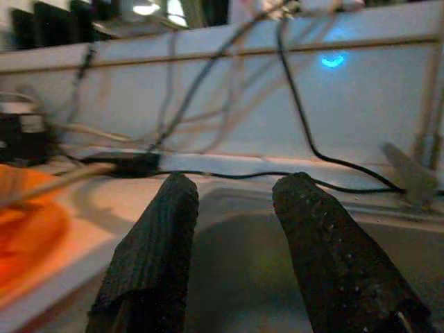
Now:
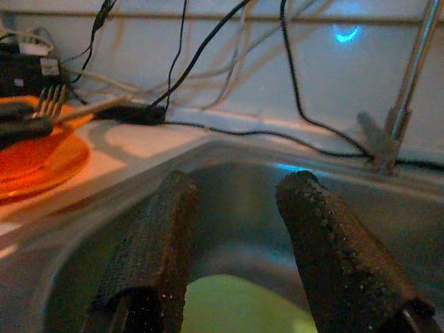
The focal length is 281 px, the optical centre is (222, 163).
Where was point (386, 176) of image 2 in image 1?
[425, 214]
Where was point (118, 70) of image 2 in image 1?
[106, 121]
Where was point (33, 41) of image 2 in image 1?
[15, 100]
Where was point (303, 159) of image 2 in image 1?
hidden
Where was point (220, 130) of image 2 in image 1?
[221, 175]
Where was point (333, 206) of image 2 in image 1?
on the gripper
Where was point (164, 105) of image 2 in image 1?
[157, 152]
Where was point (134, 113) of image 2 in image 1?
[126, 165]
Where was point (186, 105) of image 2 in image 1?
[181, 151]
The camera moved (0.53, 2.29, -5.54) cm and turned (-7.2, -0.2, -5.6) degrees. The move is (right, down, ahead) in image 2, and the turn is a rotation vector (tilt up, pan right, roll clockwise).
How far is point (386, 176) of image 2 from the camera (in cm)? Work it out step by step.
Same point in image 1: (425, 214)
Lens distortion: small
Corrected for the turn = (425, 214) rotated by (7.2, 0.2, 5.6) degrees = (418, 197)
Shift in x = 418 - 386 = 32 px
Pixels from centre = 418 - 222 = 196 px
Depth = (focal length * move right - pixels from centre * move ahead) / shift = (281 * 0.53 - 196 * (-5.54)) / 32 = (148.93 - (-1085.84)) / 32 = 1234.77 / 32 = 38.6 cm
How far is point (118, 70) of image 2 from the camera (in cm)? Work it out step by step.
Same point in image 1: (106, 121)
Lens distortion: small
Corrected for the turn = (106, 121) rotated by (7.2, 0.2, 5.6) degrees = (110, 73)
Shift in x = 110 - 118 = -8 px, too small to triangulate
Depth: about 59.5 cm
